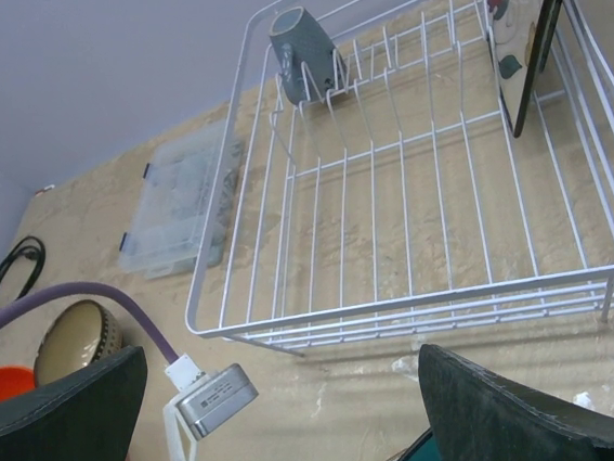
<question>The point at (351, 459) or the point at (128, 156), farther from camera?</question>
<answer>the point at (128, 156)</answer>
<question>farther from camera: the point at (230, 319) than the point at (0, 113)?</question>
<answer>nope</answer>
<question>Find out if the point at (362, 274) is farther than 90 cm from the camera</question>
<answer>nope</answer>
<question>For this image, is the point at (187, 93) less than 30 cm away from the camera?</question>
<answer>nope</answer>
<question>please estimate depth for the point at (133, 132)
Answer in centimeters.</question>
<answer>80.4 cm</answer>
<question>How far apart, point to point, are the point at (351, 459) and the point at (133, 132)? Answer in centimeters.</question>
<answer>65.7 cm</answer>
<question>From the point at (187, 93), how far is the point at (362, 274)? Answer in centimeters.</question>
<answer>46.0 cm</answer>
